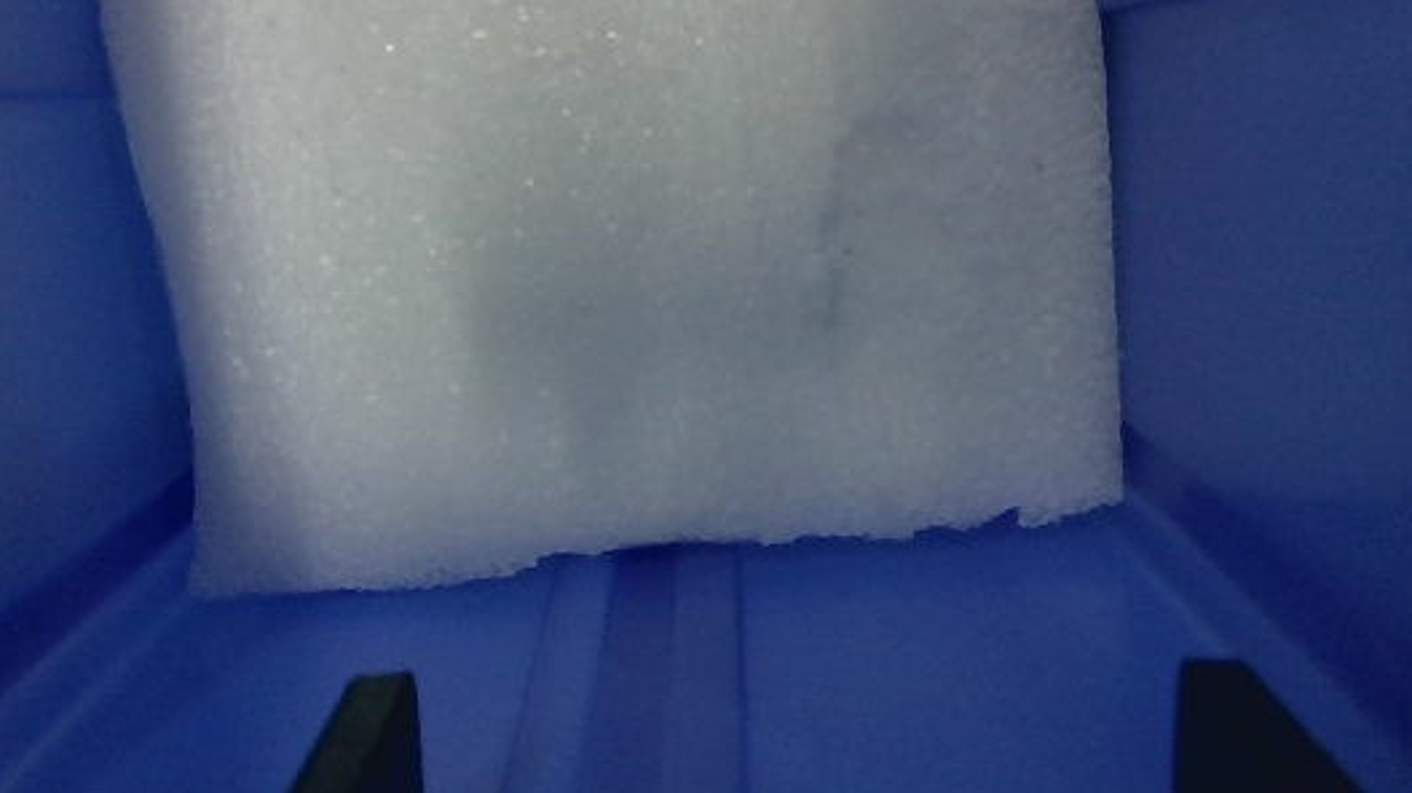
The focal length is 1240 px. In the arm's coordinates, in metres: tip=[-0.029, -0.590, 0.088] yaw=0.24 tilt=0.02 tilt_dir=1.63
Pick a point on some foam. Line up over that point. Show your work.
Foam: at (604, 33)
Spot straight below the gripper: (765, 562)
Error right in the picture ~ -0.026 m
Error up in the picture ~ 0.090 m
Picture right, in the arm's axes = (cos(yaw), sin(yaw)) = (cos(0.24), sin(0.24)) = (0.971, 0.238)
Picture up, in the arm's axes = (-sin(yaw), cos(yaw)) = (-0.238, 0.971)
Move = error right * picture right + error up * picture up = -0.026 * (0.971, 0.238) + 0.090 * (-0.238, 0.971) = (-0.047, 0.081) m
Goal = tip + move = (-0.029, -0.590) + (-0.047, 0.081) = (-0.076, -0.509) m
Distance to move = sqrt((-0.047)**2 + 0.081**2) = 0.094 m
Lined up before the move (within 0.02 m)? 0.094 >= 0.02, so no
